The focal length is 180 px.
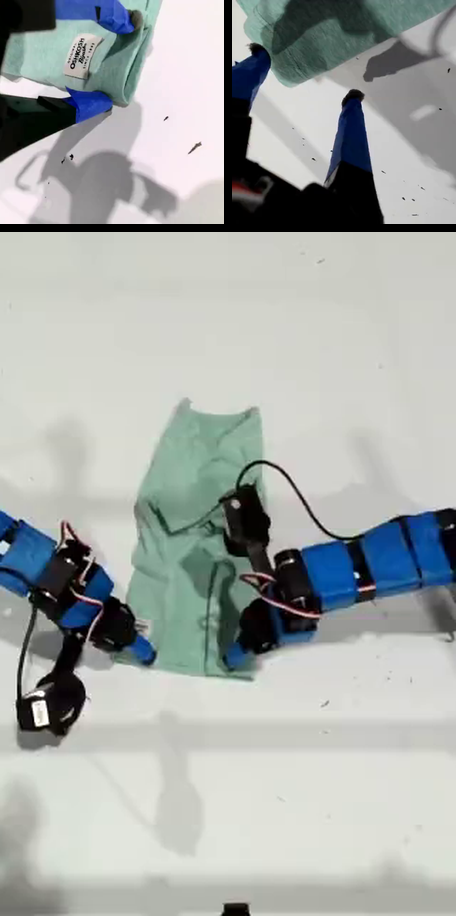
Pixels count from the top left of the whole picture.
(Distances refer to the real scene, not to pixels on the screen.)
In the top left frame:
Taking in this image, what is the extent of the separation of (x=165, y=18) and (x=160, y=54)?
0.062 feet

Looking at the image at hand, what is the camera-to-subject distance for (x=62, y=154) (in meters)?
0.11

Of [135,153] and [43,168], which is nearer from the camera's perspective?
[135,153]

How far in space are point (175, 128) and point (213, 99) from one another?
19 mm

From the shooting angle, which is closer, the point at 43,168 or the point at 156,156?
the point at 156,156

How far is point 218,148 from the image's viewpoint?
0.07 metres

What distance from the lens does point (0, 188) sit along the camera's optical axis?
0.14 m

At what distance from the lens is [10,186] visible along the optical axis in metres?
0.13

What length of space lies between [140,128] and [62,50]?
0.07 metres

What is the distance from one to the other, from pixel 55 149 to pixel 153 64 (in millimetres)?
76

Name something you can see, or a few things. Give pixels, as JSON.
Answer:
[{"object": "white sewn label", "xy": [80, 56]}]

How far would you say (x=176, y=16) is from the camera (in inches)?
3.38

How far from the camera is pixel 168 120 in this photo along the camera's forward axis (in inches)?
3.13

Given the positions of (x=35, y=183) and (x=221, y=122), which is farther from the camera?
(x=35, y=183)

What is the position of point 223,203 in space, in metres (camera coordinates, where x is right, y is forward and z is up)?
(0.041, 0.065, -0.034)

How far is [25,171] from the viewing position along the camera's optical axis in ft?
0.41

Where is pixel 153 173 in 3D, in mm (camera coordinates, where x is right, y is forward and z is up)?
(18, 79, -27)

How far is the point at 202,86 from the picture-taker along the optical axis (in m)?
0.08
